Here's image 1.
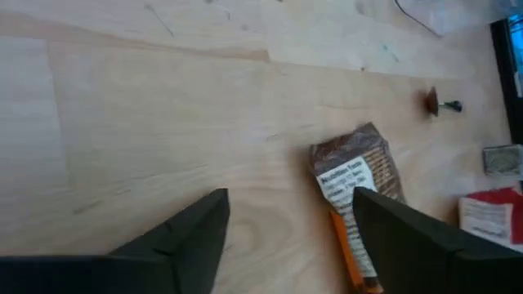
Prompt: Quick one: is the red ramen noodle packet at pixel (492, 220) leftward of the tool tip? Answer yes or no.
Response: no

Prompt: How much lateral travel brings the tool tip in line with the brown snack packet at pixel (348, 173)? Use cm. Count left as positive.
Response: -3.4

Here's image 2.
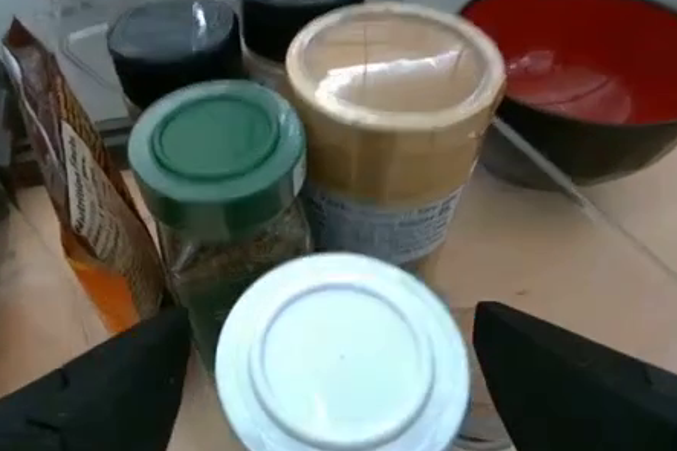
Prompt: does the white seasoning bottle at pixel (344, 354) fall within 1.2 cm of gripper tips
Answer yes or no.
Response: no

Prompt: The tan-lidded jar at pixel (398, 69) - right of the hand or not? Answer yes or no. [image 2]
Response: yes

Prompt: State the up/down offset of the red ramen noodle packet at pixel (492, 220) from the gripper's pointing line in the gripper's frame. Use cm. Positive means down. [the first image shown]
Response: 7.3

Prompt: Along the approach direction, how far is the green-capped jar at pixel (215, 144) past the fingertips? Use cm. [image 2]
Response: 2.2

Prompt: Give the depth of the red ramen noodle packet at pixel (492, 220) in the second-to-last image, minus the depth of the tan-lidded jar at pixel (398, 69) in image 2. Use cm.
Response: 8.6

